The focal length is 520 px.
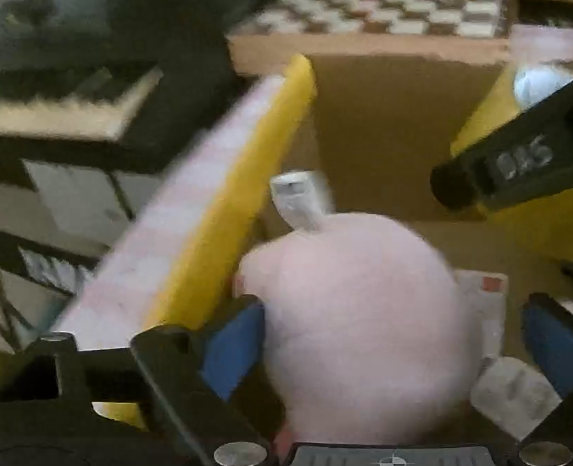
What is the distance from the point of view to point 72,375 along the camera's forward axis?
0.277ft

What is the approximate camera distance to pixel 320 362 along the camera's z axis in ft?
0.490

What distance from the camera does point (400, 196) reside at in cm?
31.1

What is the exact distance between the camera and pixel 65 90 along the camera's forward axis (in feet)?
1.925

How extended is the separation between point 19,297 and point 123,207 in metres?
0.376

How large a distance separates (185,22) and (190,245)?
495mm

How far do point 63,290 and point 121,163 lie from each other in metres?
0.651

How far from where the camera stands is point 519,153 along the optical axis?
0.104m

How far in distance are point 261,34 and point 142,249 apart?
26.1 cm

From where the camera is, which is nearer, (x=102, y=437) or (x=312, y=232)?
(x=102, y=437)

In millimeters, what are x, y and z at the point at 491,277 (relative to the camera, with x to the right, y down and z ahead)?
(106, 25, 256)

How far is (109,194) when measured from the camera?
1.185m

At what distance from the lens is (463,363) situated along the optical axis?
14.8cm

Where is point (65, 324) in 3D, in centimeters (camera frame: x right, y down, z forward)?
(-14.9, 6.3, 32.4)

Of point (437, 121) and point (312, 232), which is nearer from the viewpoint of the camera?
point (312, 232)

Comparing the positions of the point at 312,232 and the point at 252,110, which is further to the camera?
the point at 252,110

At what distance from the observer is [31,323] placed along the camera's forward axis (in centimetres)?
118.1

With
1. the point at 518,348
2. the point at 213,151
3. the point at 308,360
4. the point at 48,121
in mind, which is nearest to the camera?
the point at 308,360

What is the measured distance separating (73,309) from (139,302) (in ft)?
0.172

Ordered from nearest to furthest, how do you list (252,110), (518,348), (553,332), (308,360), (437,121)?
1. (553,332)
2. (308,360)
3. (518,348)
4. (437,121)
5. (252,110)

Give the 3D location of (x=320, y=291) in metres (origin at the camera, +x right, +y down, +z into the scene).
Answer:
(0.010, 0.017, 0.155)

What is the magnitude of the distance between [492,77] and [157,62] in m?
0.412

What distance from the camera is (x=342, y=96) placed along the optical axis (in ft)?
0.905
